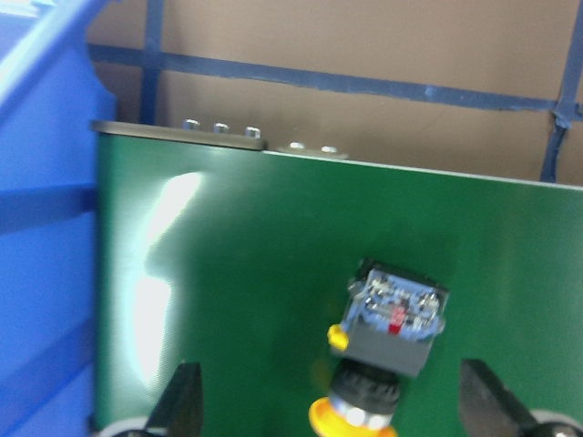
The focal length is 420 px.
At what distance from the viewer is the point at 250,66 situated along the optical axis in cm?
28.0

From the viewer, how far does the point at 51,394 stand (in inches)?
8.13

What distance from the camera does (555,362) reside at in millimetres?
219

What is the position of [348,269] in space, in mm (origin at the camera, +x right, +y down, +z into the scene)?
(28, 25, 218)

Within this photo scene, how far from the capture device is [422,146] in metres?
0.281

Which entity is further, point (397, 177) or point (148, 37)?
point (148, 37)

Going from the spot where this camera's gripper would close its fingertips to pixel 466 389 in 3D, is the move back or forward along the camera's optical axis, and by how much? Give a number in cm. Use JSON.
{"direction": "back", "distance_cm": 2.2}

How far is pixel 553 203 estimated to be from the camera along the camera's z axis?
0.684 ft

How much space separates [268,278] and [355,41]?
166 millimetres

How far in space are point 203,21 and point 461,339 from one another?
248 millimetres

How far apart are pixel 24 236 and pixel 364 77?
21.5cm

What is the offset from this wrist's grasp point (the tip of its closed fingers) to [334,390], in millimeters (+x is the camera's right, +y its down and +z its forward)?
(8, 28, 53)

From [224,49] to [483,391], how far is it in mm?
247

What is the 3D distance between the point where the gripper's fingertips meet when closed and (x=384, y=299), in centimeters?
5.3

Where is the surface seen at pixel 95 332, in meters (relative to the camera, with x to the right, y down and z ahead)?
(-0.107, 0.061, 0.227)

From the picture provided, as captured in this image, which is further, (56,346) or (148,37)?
(148,37)

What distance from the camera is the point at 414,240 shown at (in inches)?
8.45

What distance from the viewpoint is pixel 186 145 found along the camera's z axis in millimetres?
214

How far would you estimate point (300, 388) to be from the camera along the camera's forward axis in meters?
0.225

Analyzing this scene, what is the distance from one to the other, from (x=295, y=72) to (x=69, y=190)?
15.7 cm

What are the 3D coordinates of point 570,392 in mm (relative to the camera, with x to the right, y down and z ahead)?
(146, 91, 221)

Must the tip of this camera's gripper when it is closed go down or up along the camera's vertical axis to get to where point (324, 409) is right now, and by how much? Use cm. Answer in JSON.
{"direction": "down", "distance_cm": 3.9}

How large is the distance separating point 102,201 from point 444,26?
233mm

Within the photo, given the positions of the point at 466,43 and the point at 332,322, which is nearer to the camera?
the point at 332,322

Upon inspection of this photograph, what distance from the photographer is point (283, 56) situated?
279 millimetres
